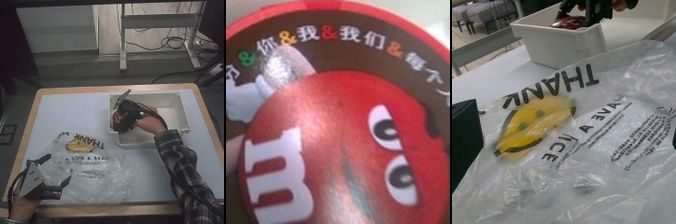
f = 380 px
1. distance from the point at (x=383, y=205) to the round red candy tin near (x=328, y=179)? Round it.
about 0.01 metres
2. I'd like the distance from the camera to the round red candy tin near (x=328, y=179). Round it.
about 0.06 metres
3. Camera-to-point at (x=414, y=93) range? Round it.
about 0.07 metres
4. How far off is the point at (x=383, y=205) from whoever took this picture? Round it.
about 0.06 metres
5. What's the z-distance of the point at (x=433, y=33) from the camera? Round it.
about 0.16 metres
